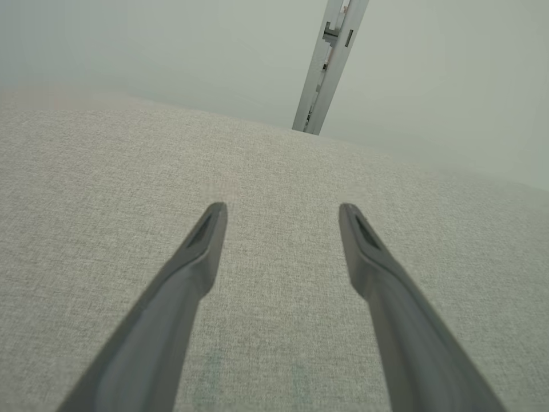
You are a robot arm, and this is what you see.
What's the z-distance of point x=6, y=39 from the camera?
54.5 cm
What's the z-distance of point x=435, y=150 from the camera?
78.7 cm
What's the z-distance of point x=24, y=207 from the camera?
19.6 cm
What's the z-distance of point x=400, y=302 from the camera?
6.6 cm
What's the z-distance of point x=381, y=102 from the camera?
69.5 cm
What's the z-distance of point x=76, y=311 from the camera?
15.5 cm
